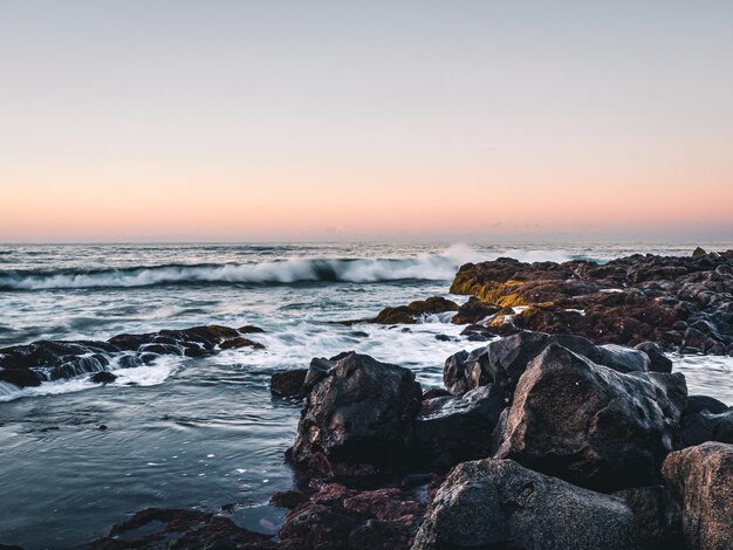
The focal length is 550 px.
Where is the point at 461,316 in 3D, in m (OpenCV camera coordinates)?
(3.08, 1.34, 17.84)

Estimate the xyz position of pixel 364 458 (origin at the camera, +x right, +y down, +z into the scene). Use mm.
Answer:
(-20, 2082, 6273)

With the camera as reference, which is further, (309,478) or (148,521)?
(309,478)

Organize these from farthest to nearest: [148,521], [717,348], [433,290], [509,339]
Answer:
[433,290], [717,348], [509,339], [148,521]

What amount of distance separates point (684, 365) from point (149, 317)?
18115 mm

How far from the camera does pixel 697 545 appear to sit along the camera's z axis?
3.74 m

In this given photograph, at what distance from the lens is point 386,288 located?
120 feet

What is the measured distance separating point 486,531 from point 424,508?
51.1 inches

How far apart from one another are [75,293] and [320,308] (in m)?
16.3

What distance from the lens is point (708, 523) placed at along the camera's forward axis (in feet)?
12.0

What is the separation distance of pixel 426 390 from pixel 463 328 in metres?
7.25

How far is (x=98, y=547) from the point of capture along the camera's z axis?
453 cm

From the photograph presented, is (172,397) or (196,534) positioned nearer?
(196,534)

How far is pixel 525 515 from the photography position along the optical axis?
379 cm

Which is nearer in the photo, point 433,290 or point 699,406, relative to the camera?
point 699,406

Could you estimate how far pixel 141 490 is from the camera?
5648mm

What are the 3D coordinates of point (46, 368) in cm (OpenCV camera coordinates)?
(-612, 178, 1055)

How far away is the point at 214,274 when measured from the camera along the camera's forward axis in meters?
43.6

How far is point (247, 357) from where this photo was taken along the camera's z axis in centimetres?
1289

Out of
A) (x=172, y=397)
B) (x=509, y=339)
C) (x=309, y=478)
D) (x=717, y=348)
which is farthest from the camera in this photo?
(x=717, y=348)

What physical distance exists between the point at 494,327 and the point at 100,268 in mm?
36151

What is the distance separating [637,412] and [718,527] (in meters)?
1.27

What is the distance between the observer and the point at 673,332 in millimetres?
14188
